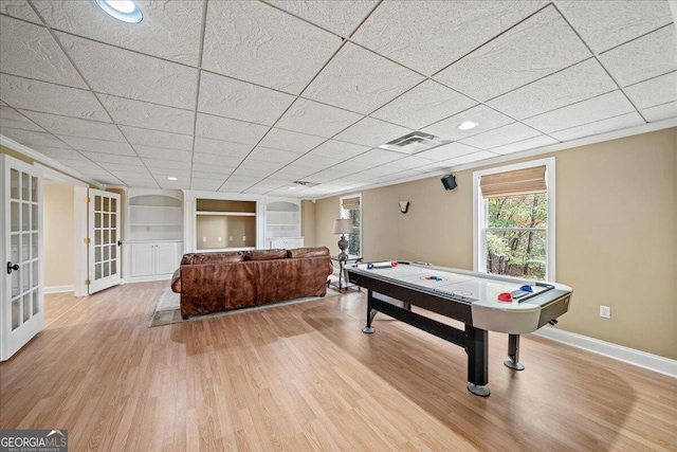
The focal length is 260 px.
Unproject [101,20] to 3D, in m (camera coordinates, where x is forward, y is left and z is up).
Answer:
(1.14, 1.06, 0.91)

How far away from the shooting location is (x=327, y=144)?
293 cm

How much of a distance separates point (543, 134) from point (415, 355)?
2632 millimetres

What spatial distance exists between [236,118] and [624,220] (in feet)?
12.5

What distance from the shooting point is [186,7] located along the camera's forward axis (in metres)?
1.07

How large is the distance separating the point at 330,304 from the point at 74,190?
205 inches

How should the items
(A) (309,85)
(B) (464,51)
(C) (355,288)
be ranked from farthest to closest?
1. (C) (355,288)
2. (A) (309,85)
3. (B) (464,51)

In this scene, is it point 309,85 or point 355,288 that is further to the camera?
point 355,288

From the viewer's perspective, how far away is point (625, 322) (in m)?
2.50

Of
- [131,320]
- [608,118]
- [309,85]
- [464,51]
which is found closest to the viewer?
[464,51]

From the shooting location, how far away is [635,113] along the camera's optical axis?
2141 millimetres

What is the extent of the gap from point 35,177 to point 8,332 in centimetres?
175

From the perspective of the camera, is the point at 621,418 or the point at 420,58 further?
the point at 621,418

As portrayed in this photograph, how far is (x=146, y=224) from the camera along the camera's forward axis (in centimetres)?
653

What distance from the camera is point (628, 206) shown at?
2.48 meters

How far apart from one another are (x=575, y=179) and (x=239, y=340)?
4216 mm

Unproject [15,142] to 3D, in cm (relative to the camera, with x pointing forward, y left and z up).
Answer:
(275, 348, 90)

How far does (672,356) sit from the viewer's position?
7.42 ft

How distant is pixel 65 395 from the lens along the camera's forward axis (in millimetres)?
1988

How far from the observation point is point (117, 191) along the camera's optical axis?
5.96m

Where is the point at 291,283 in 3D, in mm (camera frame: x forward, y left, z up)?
(4367, 805, -976)

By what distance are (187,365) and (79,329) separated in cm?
204

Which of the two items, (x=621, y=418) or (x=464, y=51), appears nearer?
(x=464, y=51)
